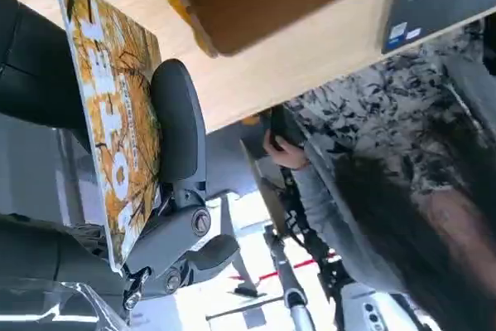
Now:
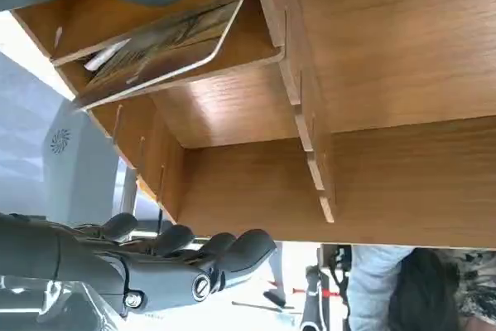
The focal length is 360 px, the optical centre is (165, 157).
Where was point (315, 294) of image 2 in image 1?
[286, 262]
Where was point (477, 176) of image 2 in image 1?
out of view
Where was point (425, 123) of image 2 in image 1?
out of view
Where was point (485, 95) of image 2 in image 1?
out of view
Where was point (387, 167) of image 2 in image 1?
out of view
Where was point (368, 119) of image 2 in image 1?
out of view
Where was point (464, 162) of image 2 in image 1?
out of view
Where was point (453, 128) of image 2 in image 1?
out of view
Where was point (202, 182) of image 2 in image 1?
out of view
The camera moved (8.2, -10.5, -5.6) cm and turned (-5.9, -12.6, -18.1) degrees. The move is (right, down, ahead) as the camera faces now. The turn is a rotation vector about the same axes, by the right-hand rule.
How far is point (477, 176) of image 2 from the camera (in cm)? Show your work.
In image 1: out of view, so can't triangulate
Depth ≈ 16.0 cm
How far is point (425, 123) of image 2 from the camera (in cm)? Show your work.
In image 1: out of view, so can't triangulate
Depth ≈ 17.9 cm
